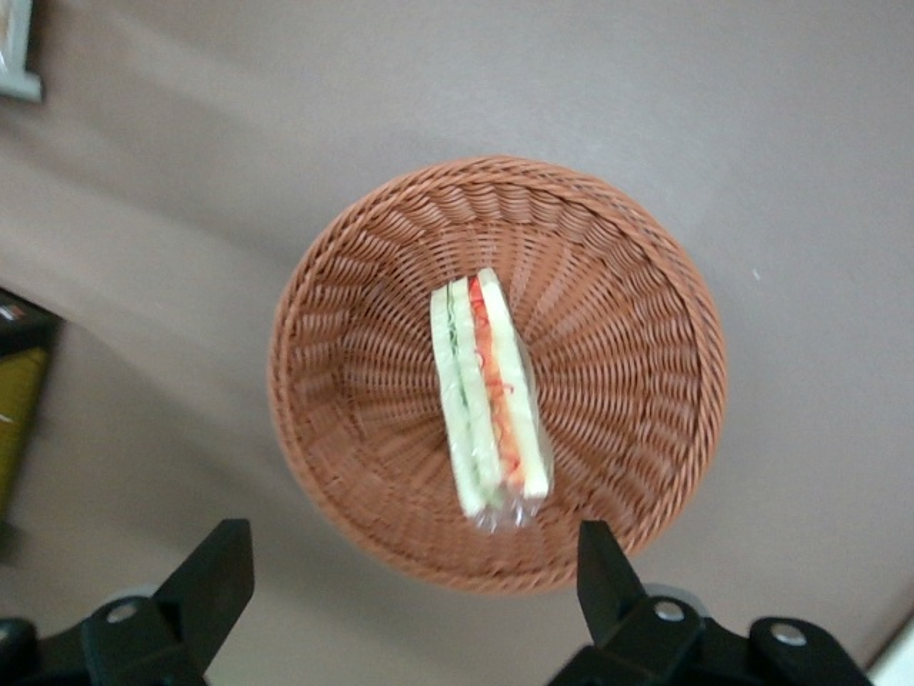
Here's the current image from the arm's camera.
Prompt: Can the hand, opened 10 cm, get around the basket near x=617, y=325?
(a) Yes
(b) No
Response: b

